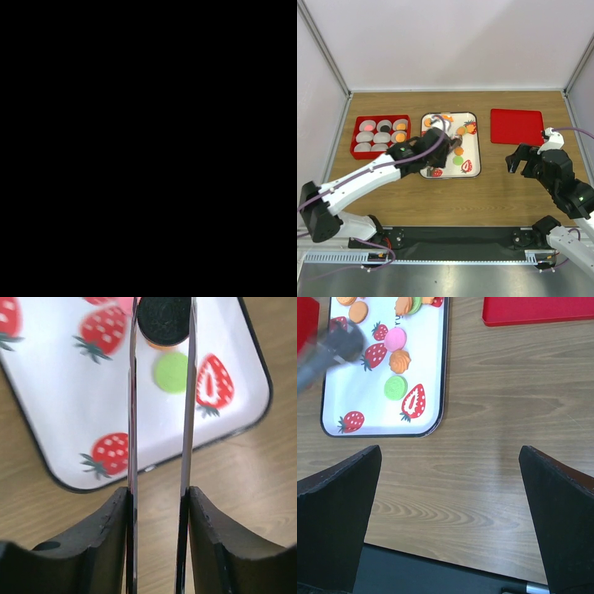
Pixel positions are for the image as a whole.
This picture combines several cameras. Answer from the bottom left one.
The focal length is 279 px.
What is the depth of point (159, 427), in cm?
31.6
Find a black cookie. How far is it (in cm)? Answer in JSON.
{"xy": [164, 314], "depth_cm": 15.4}
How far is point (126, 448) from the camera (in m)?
0.316
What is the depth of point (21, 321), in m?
0.295
